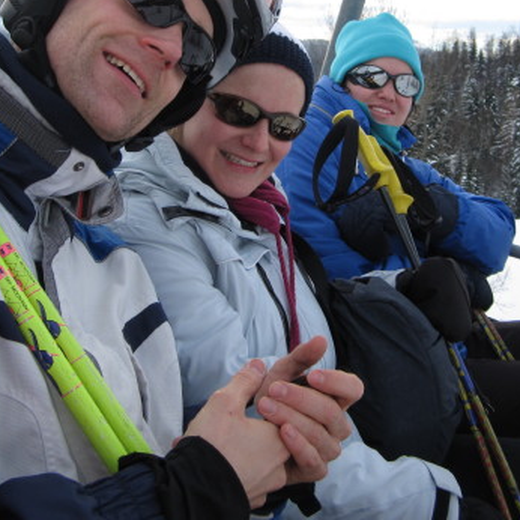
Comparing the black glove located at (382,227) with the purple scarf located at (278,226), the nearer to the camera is the purple scarf.
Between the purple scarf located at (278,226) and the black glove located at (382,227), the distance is 12.4 in.
